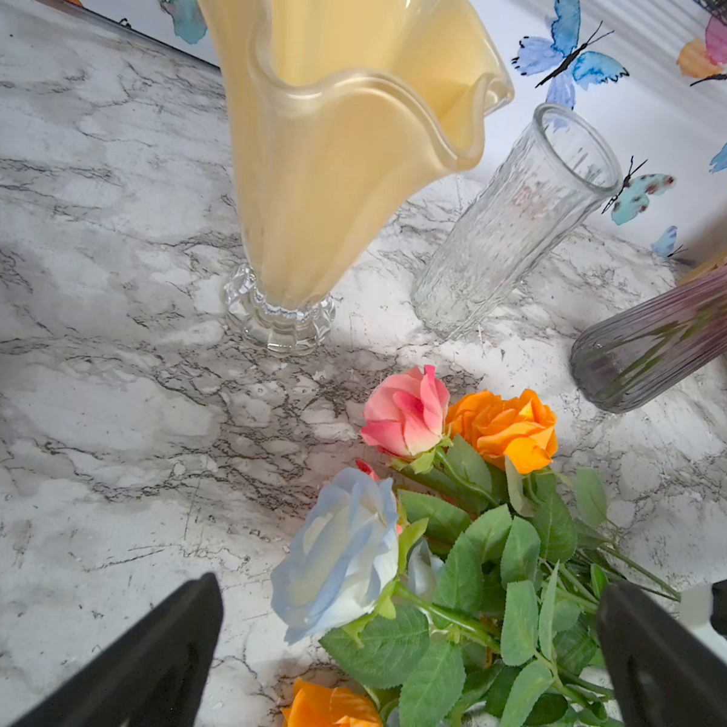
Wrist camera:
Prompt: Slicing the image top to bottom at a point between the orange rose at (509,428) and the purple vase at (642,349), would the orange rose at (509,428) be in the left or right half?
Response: left

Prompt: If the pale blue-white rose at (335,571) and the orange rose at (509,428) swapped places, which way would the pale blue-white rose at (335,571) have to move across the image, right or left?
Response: right

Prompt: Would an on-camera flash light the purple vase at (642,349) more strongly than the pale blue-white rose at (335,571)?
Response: no

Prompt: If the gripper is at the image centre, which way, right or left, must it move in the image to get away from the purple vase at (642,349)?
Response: left

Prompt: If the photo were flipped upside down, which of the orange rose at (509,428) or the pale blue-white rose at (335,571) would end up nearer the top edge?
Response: the pale blue-white rose

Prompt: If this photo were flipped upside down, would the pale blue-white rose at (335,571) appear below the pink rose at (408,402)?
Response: no

